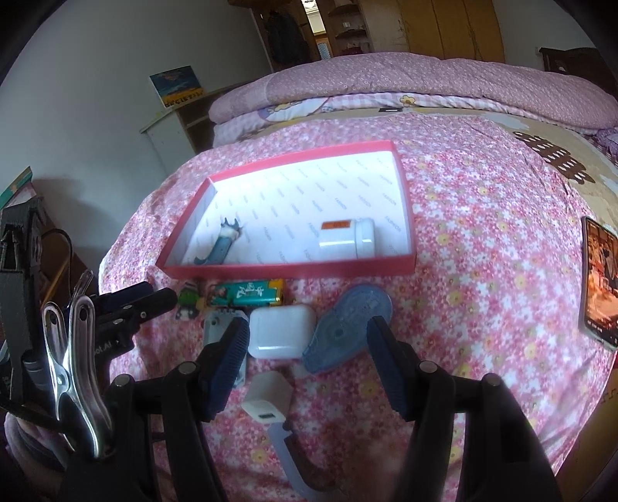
The green lighter: how wide?
A: 9.1 cm
B: 2.3 cm
C: 4.6 cm
D: 18.0 cm

B: 2.3 cm

what is distance between the white case at pixel (280, 330) and the white charger at pixel (269, 398)
A: 5.5 cm
B: 1.7 cm
C: 3.1 cm

A: 5.5 cm

Would you say the white charger or the white case is farther from the camera?
A: the white case
B: the white charger

A: the white case

